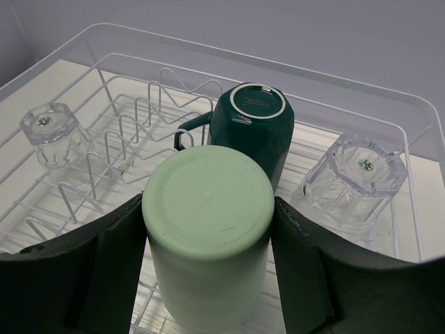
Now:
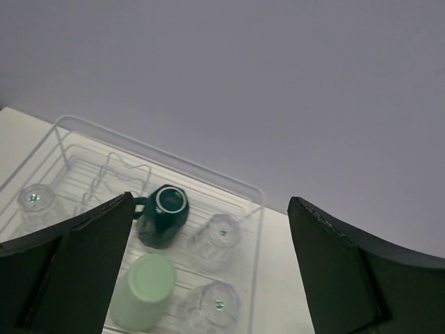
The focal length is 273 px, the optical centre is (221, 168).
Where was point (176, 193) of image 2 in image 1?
[264, 90]
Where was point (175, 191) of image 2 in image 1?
[263, 88]
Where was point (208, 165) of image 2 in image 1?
[310, 90]
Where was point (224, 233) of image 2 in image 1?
[367, 166]
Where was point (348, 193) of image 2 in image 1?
out of view
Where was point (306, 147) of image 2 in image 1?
out of view
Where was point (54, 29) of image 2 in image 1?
out of view
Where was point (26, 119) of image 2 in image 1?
[73, 67]
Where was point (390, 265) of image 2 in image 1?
on the gripper
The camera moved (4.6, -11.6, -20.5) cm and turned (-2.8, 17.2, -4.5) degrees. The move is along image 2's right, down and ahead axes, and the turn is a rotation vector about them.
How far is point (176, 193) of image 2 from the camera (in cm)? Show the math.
In image 1: (264, 90)
Lens distortion: small
With the camera's turn undone = (264, 90) rotated by (2.8, -17.2, 4.5) degrees = (188, 76)
Shift in y = 76 - 193 = -117 px
Pixels from centre = 76 - 168 = -92 px
Depth = (focal length * move down - pixels from centre * move ahead) / shift = (273 * (-11.6) - (-92) * (-20.5)) / (-117) = (-3166.8 - 1886) / (-117) = -5052.8 / (-117) = 43.2 cm
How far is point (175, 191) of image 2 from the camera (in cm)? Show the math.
In image 1: (263, 88)
Lens distortion: small
With the camera's turn undone = (263, 88) rotated by (2.8, -17.2, 4.5) degrees = (187, 74)
Shift in y = 74 - 191 = -117 px
Pixels from centre = 74 - 168 = -94 px
Depth = (focal length * move down - pixels from centre * move ahead) / shift = (273 * (-11.6) - (-94) * (-20.5)) / (-117) = (-3166.8 - 1927) / (-117) = -5093.8 / (-117) = 43.5 cm
